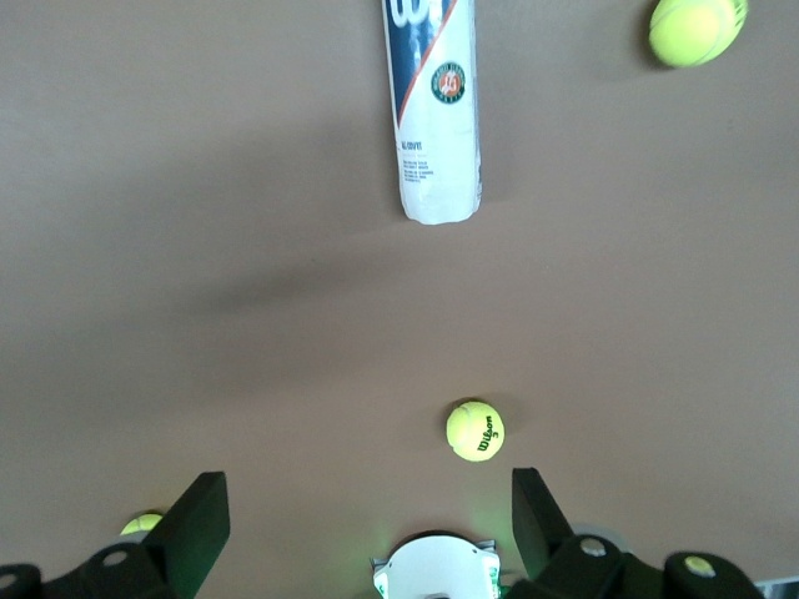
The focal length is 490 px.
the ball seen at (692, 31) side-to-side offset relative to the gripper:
24.4 cm to the right
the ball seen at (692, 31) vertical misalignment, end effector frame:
24.8 cm up
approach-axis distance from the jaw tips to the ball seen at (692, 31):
24.6 cm
